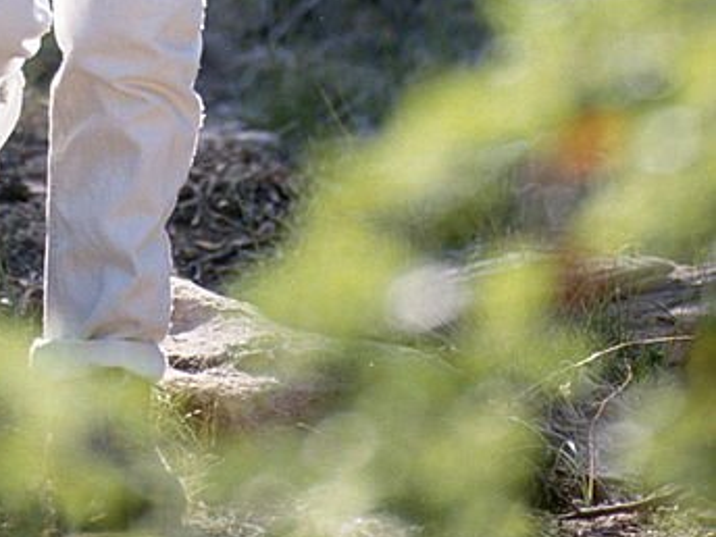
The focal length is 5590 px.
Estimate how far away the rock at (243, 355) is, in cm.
831.2
